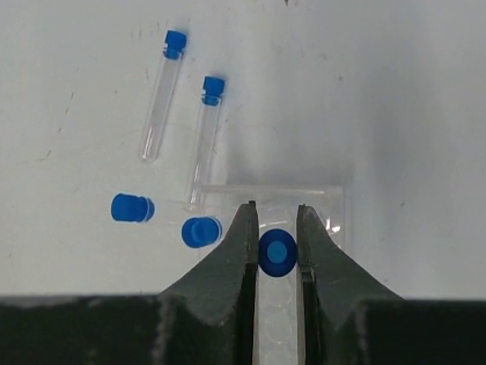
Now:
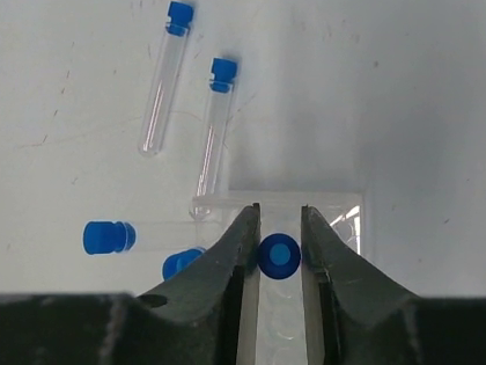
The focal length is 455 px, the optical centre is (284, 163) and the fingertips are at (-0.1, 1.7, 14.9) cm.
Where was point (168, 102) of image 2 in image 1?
[164, 116]
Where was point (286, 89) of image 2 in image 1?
[267, 101]
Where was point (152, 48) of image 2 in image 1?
[149, 70]
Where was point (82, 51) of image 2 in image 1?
[86, 75]
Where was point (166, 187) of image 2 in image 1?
[162, 189]
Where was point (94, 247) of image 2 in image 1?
[121, 214]
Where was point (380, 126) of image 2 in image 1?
[349, 129]
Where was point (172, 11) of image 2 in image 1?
[169, 38]
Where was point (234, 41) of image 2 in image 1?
[222, 62]
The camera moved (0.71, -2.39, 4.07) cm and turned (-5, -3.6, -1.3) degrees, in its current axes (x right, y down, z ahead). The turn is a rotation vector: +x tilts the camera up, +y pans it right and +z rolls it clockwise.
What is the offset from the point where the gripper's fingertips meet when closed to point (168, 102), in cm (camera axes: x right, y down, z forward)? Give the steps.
Match in image 1: (164, 116)
Lens distortion: small
Corrected for the turn = (164, 116) rotated by (5, 3.6, 1.3) degrees = (194, 74)
Parallax in y = 74 − 102 = -28 px
Pixels from centre = 74 − 163 = -89 px
Depth = (focal length × move down − pixels from centre × move ahead) ÷ parallax = (455 × (-2.39) − (-89) × 4.07) ÷ (-28) = (-1087.45 − (-362.23)) ÷ (-28) = -725.22 ÷ (-28) = 25.9 cm
Right of the camera = (x − centre x) × depth ÷ focal length = (168 − 284) × 25.9 ÷ 455 = -6.6 cm
Down from the camera = (y − centre y) × depth ÷ focal length = (102 − 163) × 25.9 ÷ 455 = -3.5 cm
From the fingertips = (right, down, depth) − fingertips = (-6.6, -3.5, 25.9) − (-0.1, 1.7, 14.9) = (-6.5, -5.2, 11.0) cm
Between the fingers? no
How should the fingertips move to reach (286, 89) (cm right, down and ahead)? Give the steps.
Match in image 1: (267, 101)
Lens distortion: small
Corrected for the turn = (267, 101) rotated by (5, 3.6, 1.3) degrees = (297, 60)
Parallax in y = 60 − 89 = -29 px
Pixels from centre = 60 − 163 = -103 px
Depth = (focal length × move down − pixels from centre × move ahead) ÷ parallax = (455 × (-2.39) − (-103) × 4.07) ÷ (-29) = (-1087.45 − (-419.21)) ÷ (-29) = -668.24 ÷ (-29) = 23.0 cm
Right of the camera = (x − centre x) × depth ÷ focal length = (286 − 284) × 23.0 ÷ 455 = 0.1 cm
Down from the camera = (y − centre y) × depth ÷ focal length = (89 − 163) × 23.0 ÷ 455 = -3.7 cm
From the fingertips = (right, down, depth) − fingertips = (0.1, -3.7, 23.0) − (-0.1, 1.7, 14.9) = (0.2, -5.4, 8.1) cm
Between the fingers? no
